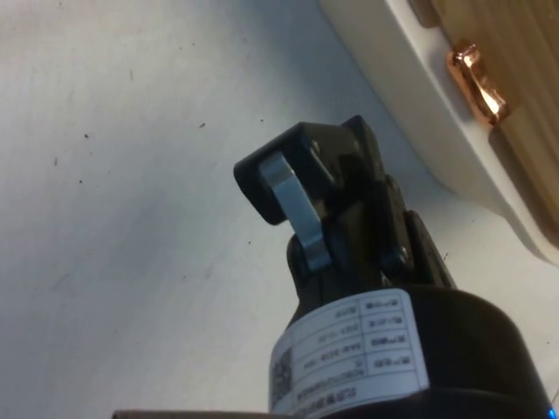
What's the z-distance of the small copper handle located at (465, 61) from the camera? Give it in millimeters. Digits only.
233
